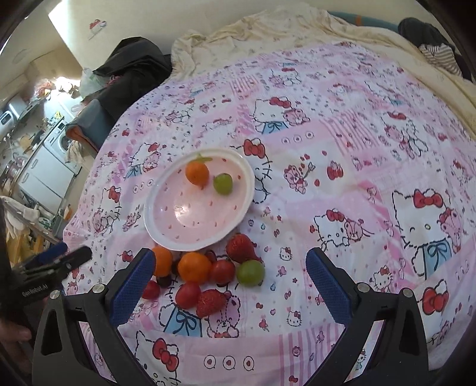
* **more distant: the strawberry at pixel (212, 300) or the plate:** The plate
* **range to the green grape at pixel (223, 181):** 28.6 cm
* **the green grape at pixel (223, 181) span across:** 3.1 cm
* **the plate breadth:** 19.7 cm
